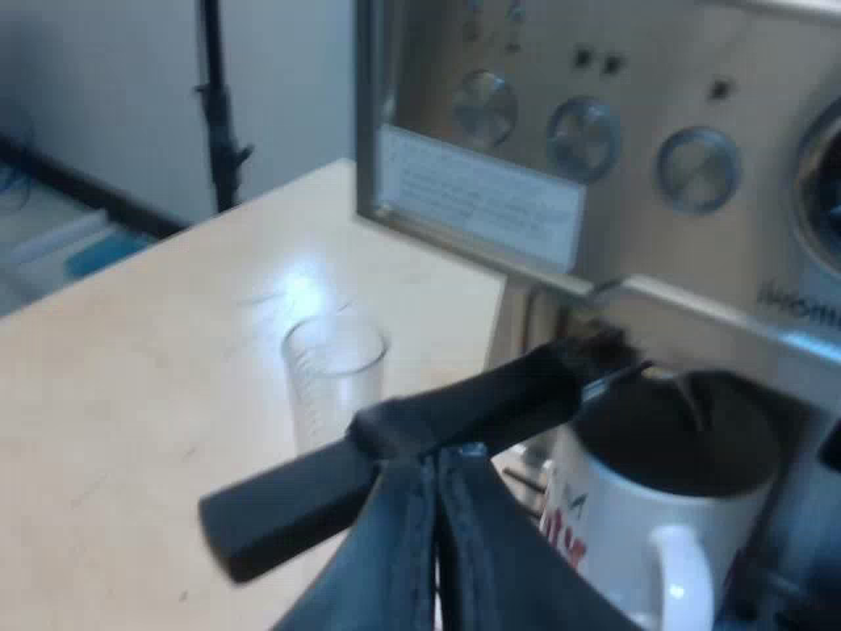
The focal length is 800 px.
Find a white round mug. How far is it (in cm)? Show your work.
Position in the image: (655, 535)
Opposite edges: (555, 450), (751, 533)
Span in the image = sqrt((751 - 555)^2 + (533 - 450)^2) = 213 px
Real span ≈ 7.6 cm
Distance from the camera = focal length * real span / span in the image = 800 * 7.6 / 213 = 28.5 cm
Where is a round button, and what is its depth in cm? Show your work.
Position in the image: (699, 158)
Opposite edges: (699, 128), (699, 212)
Span in the image = 212 - 128 = 84 px
Real span ≈ 2.0 cm
Distance from the camera = focal length * real span / span in the image = 800 * 2.0 / 84 = 19.0 cm
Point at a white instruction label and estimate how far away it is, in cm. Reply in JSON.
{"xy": [501, 203], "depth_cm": 22.9}
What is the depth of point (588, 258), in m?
0.221
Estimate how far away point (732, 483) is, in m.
0.284
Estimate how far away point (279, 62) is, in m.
1.531
